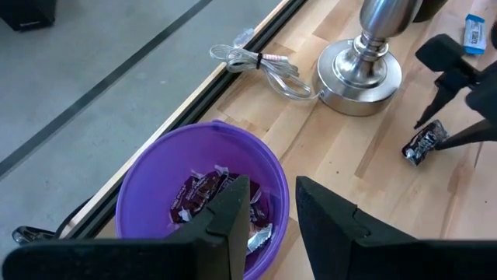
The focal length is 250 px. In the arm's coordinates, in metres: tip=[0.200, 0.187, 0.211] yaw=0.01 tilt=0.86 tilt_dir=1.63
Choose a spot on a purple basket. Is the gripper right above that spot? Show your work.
Purple basket: pixel (155, 175)
Spot straight below the gripper: (271, 232)
Offset right in the image ≈ -0.113 m
Offset up in the image ≈ 0.057 m
Image right, in the arm's axes = (cos(yaw), sin(yaw)) = (cos(0.01), sin(0.01)) = (1.000, 0.010)
Image up, in the arm's axes = (-sin(yaw), cos(yaw)) = (-0.010, 1.000)
Move = offset right × image right + offset up × image up = -0.113 × (1.000, 0.010) + 0.057 × (-0.010, 1.000) = (-0.114, 0.056) m
Goal = tip + move = (0.200, 0.187) + (-0.114, 0.056) = (0.086, 0.243) m
Length of the move = √((-0.114)² + 0.056²) = 0.127 m
Lined up (within 0.02 m)? 0.127 ≥ 0.02, so no
